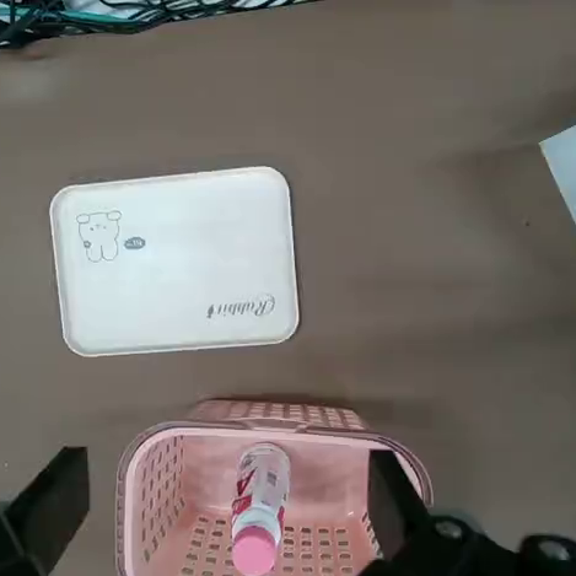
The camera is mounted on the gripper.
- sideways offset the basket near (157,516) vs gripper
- My estimate is 0.109 meters left.
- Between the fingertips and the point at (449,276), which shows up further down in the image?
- The fingertips are further down in the image.
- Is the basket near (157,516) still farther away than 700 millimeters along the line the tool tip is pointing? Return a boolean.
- false
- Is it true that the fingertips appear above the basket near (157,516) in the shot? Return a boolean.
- True.
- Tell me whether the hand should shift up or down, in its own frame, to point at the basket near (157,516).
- You'd move down.
